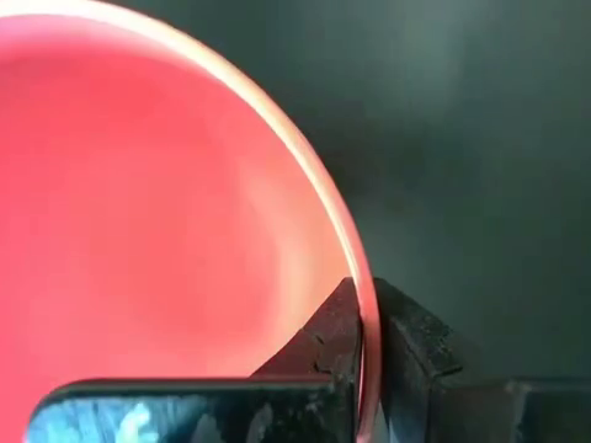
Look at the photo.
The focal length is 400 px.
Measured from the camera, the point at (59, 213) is 14.0cm away.
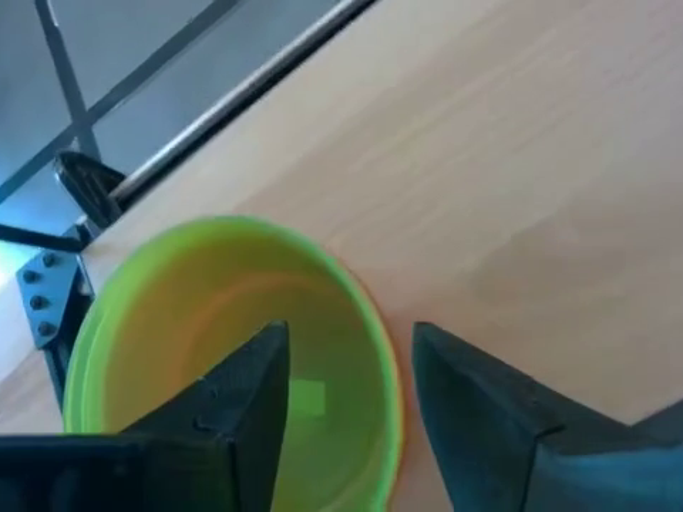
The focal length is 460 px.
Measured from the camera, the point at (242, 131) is 22.2cm away.
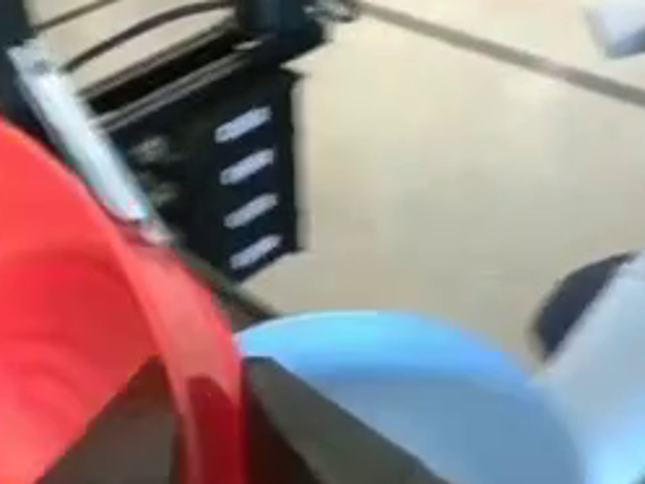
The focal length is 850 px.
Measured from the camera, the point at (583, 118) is 190.8cm away.
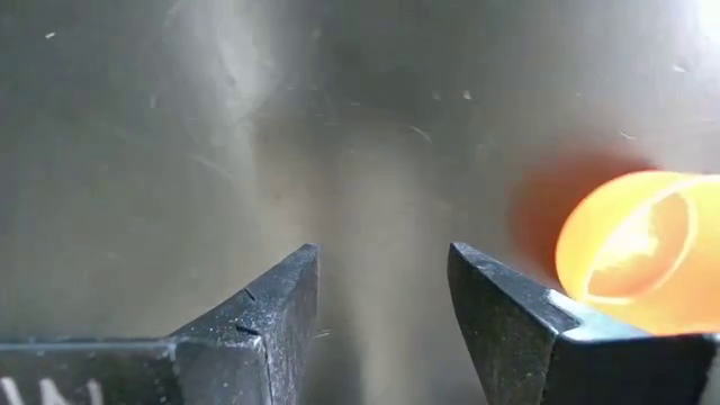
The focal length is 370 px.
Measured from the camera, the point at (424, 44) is 20.4cm away.
